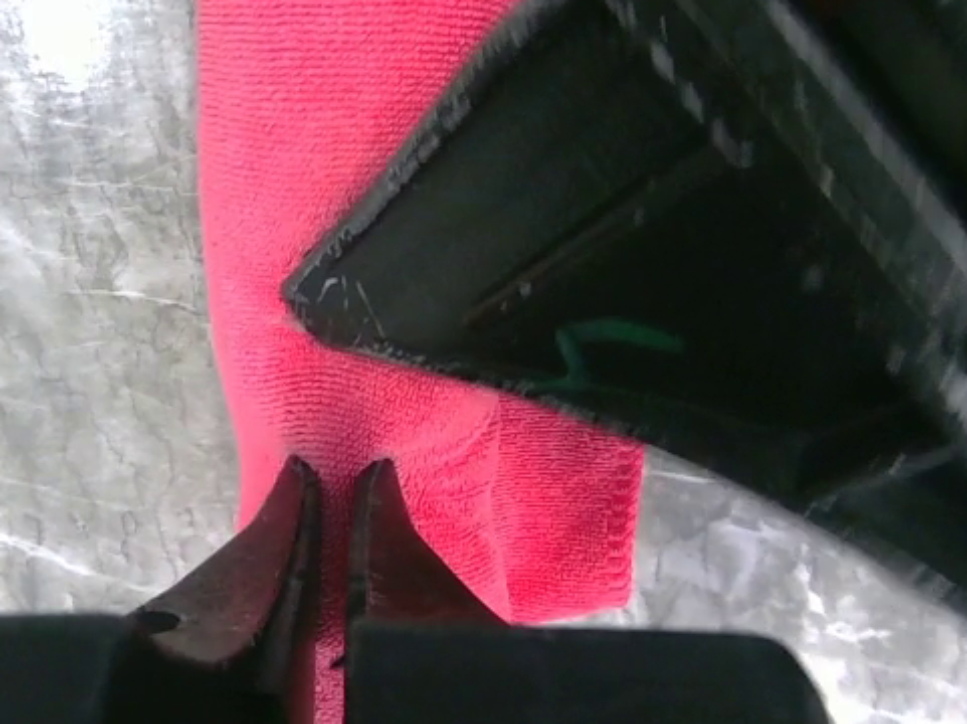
Is the red towel at (342, 13) inside 12 centimeters of the manipulator's finger tips? Answer yes or no. -> Yes
